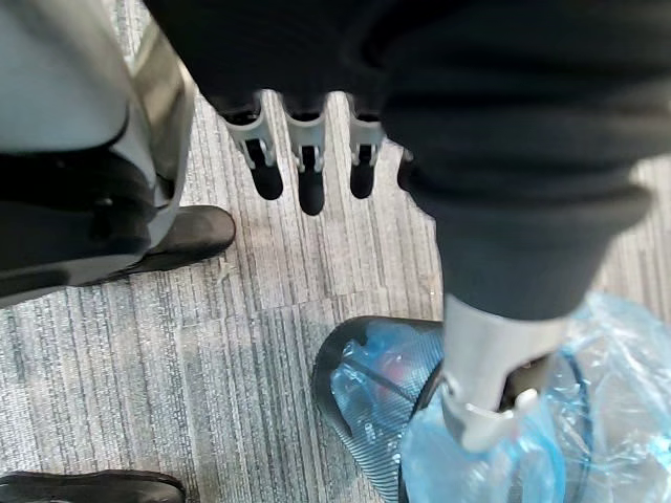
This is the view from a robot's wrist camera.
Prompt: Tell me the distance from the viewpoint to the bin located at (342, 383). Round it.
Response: 37 centimetres

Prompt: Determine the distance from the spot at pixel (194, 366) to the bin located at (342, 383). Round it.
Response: 20 centimetres

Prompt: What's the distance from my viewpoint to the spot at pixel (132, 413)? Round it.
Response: 39 centimetres

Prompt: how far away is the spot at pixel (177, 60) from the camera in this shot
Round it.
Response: 11 centimetres

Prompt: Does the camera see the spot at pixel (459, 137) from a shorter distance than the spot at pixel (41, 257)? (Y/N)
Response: Y

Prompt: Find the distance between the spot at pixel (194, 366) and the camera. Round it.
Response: 42 centimetres

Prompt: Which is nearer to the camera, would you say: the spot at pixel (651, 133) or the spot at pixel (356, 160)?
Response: the spot at pixel (651, 133)

